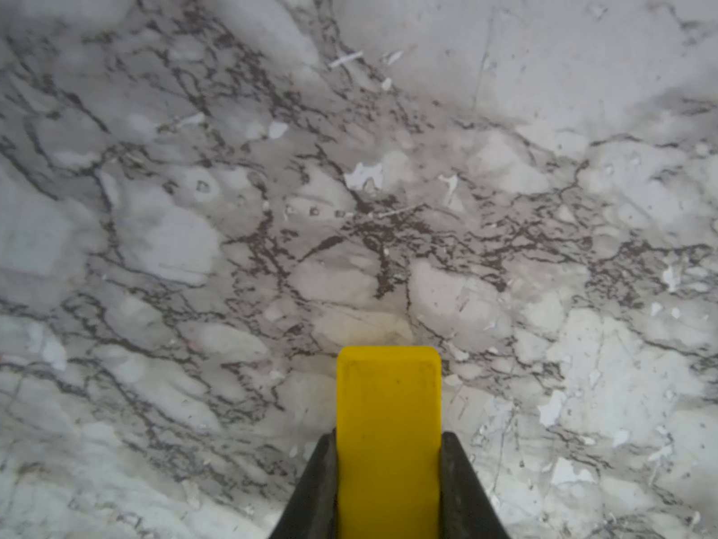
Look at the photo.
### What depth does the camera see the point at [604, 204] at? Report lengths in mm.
roughly 104 mm

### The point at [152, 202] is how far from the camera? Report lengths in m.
roughly 0.096 m

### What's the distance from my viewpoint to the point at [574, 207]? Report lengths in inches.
roughly 4.1 in

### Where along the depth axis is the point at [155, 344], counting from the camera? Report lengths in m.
roughly 0.097 m

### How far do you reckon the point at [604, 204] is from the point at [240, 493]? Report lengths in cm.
roughly 15.7 cm

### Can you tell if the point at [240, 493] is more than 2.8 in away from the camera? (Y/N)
Y

